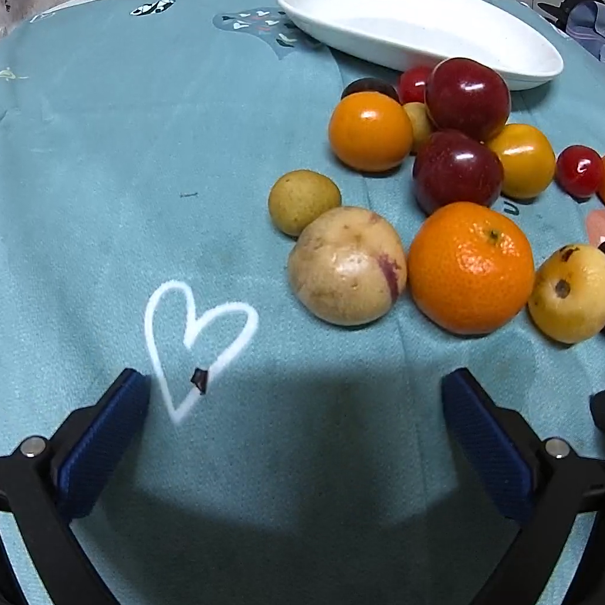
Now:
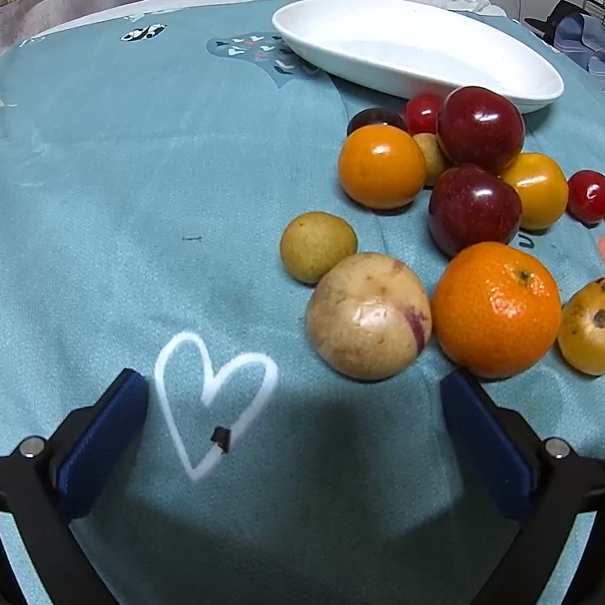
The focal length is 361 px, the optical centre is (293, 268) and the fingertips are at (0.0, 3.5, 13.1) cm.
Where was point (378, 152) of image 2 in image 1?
[365, 117]
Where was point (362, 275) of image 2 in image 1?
[340, 224]
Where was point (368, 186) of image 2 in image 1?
[355, 148]
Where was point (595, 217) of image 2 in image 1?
[585, 191]
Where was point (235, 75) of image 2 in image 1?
[238, 48]
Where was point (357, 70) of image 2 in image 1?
[356, 43]
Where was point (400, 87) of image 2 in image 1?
[396, 60]
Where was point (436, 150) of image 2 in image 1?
[424, 118]
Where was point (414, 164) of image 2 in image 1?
[400, 130]
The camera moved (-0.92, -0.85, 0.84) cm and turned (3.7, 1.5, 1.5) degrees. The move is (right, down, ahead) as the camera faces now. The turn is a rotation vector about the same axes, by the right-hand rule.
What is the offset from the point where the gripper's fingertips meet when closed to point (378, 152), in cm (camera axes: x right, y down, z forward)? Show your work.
Same point in image 1: (365, 117)
Lens distortion: large, but it mostly cancels out here
Without the rotation = (365, 117) rotated by (-3.7, -1.5, -1.5) degrees = (350, 143)
Shift in x = 350 - 378 = -28 px
Pixels from centre = 350 - 293 = 57 px
Depth = (focal length * move right - pixels from centre * move ahead) / shift = (361 * (-0.92) - 57 * 0.84) / (-28) = (-332.12 - 47.88) / (-28) = -380 / (-28) = 13.6 cm
Right of the camera: about 3.4 cm
Down from the camera: about -4.6 cm
Offset = (right, down, depth) - fingertips = (3.4, -4.6, 13.6) - (0.0, 3.5, 13.1) = (3.4, -8.1, 0.5) cm
Between the fingers? no
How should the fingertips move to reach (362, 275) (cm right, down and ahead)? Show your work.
Same point in image 1: (340, 224)
Lens distortion: small
Without the rotation = (340, 224) rotated by (-3.7, -1.5, -1.5) degrees = (329, 247)
Shift in x = 329 - 362 = -33 px
Pixels from centre = 329 - 293 = 36 px
Depth = (focal length * move right - pixels from centre * move ahead) / shift = (361 * (-0.92) - 36 * 0.84) / (-33) = (-332.12 - 30.24) / (-33) = -362.36 / (-33) = 11.0 cm
Right of the camera = (x - centre x) * depth / focal length = (362 - 293) * 11.0 / 361 = 2.1 cm
Down from the camera = (y - centre y) * depth / focal length = (275 - 268) * 11.0 / 361 = 0.2 cm
Offset = (right, down, depth) - fingertips = (2.1, 0.2, 11.0) - (0.0, 3.5, 13.1) = (2.1, -3.3, -2.1) cm
Between the fingers? no
